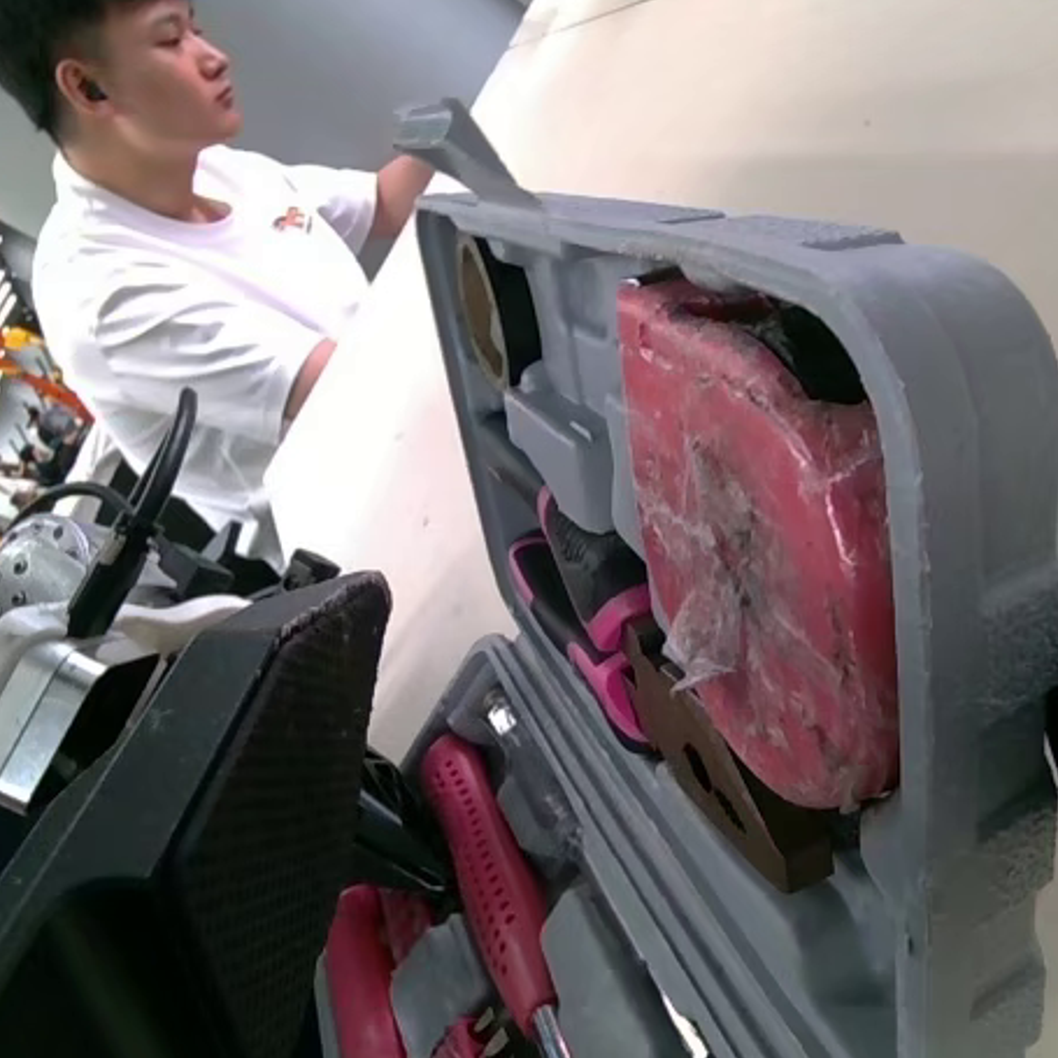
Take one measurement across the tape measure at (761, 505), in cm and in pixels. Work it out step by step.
Physical size: about 5.7 cm
Edge pixels: (738, 294), (795, 802)
Size in the image = sqrt((795 - 738)^2 + (802 - 294)^2) = 511 px
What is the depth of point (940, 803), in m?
0.080
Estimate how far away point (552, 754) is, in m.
0.236
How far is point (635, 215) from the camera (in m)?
0.127
